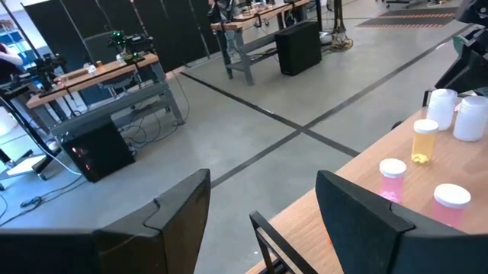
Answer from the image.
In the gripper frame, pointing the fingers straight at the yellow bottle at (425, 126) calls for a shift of 9.1in right and 1.6in down.
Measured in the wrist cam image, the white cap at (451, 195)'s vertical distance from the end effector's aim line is 2.9in down.
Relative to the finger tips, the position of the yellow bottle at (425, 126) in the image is higher.
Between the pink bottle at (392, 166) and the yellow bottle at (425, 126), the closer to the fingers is the pink bottle.
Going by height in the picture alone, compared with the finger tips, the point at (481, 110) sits higher.
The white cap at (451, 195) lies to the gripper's right.
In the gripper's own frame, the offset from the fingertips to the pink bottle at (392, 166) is 6.2in right, 2.8in down and 6.2in forward.
